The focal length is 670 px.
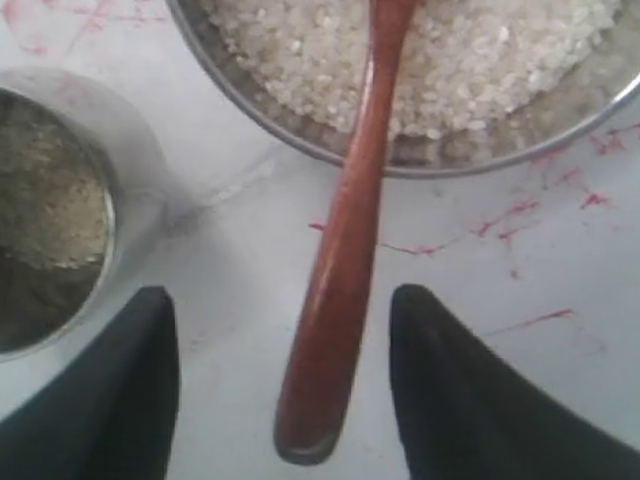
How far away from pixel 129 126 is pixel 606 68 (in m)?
0.137

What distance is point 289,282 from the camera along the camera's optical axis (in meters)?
0.233

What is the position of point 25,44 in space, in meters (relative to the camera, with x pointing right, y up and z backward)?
(-0.097, 0.064, -0.212)

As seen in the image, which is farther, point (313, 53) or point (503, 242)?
point (503, 242)

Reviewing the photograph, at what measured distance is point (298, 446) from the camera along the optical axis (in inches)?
6.07

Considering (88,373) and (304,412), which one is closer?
(88,373)

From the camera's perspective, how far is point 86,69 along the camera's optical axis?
21.4cm

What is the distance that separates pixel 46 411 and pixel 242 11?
122 mm

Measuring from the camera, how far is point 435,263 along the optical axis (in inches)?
9.28

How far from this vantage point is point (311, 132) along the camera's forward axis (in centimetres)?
16.7

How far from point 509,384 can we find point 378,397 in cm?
15.9

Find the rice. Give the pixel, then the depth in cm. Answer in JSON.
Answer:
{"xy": [292, 14], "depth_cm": 17.4}

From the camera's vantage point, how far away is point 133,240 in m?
0.171

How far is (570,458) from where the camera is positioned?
7.2 cm

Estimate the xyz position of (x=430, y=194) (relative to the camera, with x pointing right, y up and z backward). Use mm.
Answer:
(38, 16, -231)

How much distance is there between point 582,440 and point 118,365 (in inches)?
2.40

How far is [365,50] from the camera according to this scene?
176 mm

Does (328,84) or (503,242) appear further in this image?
(503,242)
